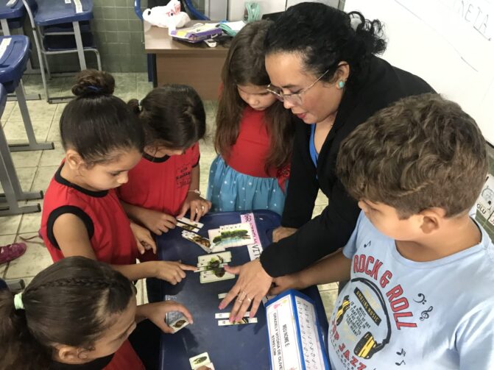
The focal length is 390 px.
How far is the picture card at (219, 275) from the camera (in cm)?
126.7
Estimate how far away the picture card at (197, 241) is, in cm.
141.5
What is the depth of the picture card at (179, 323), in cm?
110.7
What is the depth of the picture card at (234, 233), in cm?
144.8
